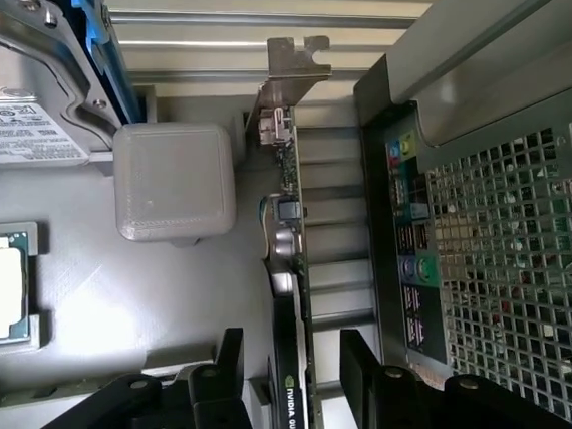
Q1. Could you estimate how far the grey block is from the camera, in inches? Number only.
A1. 4

Q2. Could you estimate how far the gpu is from the camera, in inches? Number only.
A2. 6

Q3. Could you estimate how far the case is from the camera, in inches? Number only.
A3. 7

Q4. Could you estimate how far the grey tray is from the camera, in inches? Number only.
A4. 9

Q5. For my lab report, what is the width of the grey block, in inches? Number only.
A5. 1

